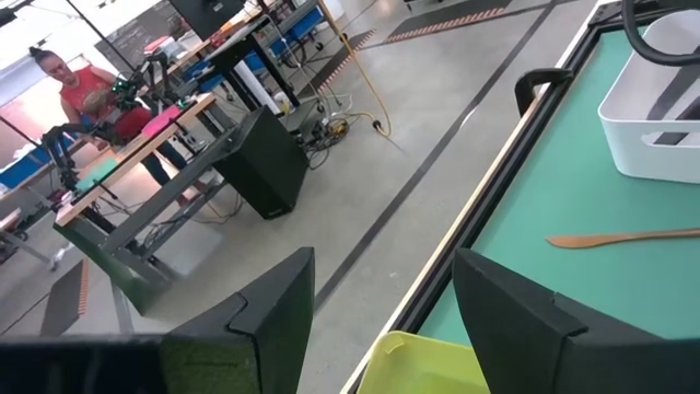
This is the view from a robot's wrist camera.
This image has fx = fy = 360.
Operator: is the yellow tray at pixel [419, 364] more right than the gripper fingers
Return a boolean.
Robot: True
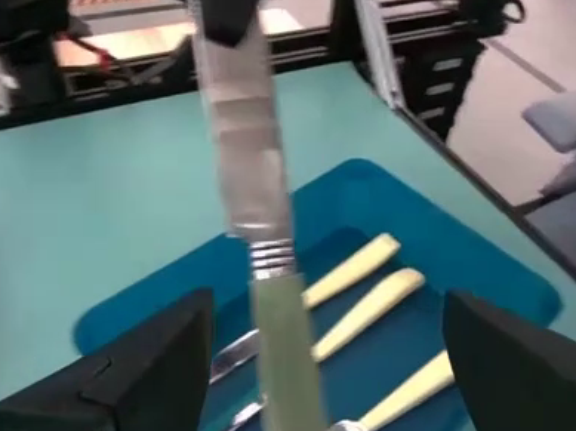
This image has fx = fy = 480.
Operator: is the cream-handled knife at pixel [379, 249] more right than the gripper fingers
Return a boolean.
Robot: True
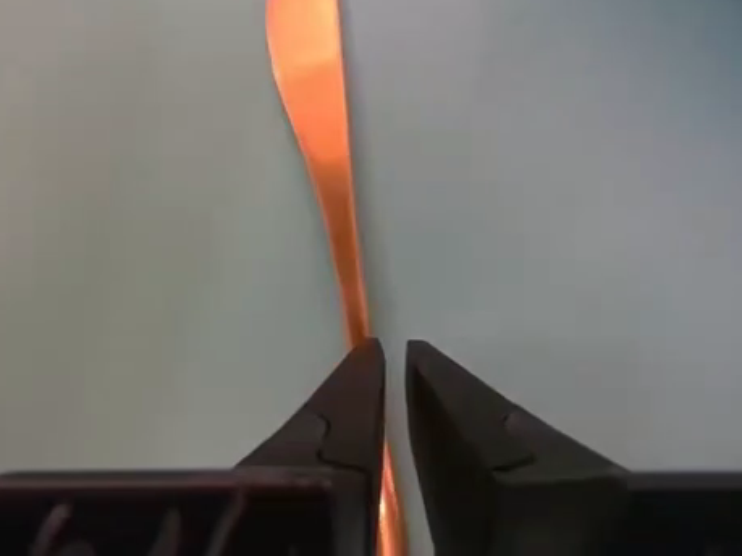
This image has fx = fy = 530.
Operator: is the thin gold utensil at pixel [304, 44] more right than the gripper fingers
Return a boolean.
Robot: False
